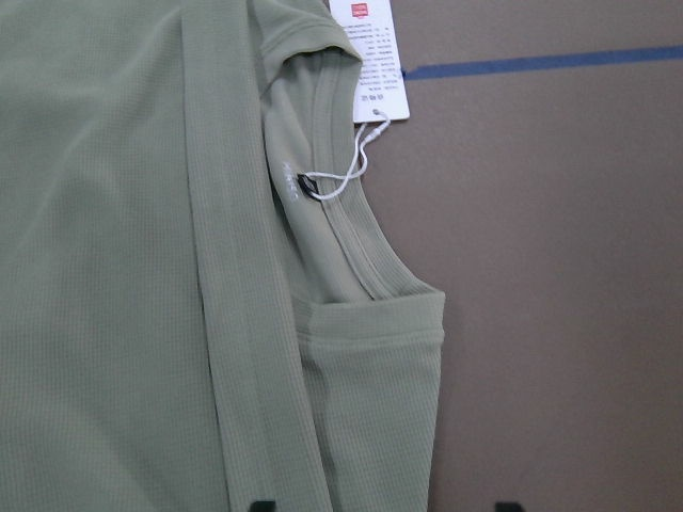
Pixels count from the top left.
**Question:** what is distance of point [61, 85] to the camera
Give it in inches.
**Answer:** 11.9 inches

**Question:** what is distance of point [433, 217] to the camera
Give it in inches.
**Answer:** 11.0 inches

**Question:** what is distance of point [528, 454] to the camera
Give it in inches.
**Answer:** 9.4 inches

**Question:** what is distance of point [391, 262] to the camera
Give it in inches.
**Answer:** 10.4 inches

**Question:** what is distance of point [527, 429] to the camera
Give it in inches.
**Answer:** 9.5 inches

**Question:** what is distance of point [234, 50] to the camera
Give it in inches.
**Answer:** 12.4 inches

